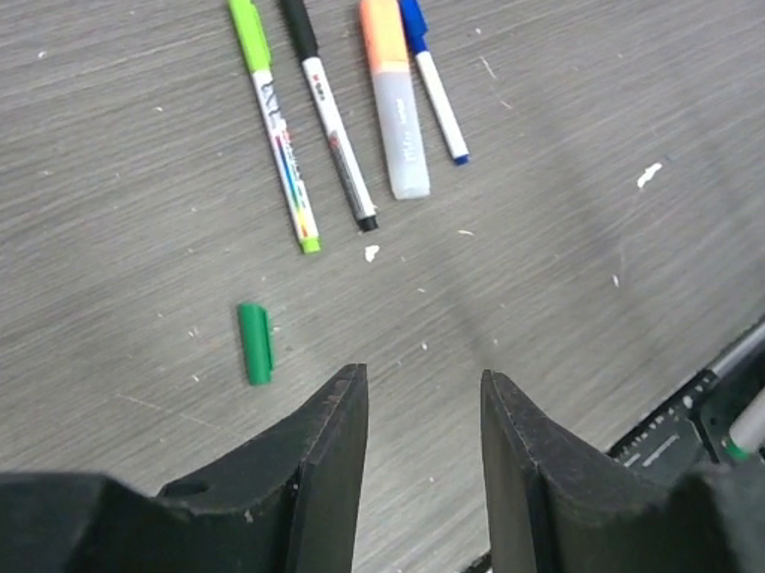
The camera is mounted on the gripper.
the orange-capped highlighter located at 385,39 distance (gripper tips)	253 millimetres
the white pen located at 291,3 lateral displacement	left 75 millimetres
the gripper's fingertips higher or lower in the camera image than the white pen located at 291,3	lower
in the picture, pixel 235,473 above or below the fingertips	below
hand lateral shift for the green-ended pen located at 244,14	left 96 millimetres
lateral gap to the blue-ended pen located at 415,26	left 8 millimetres
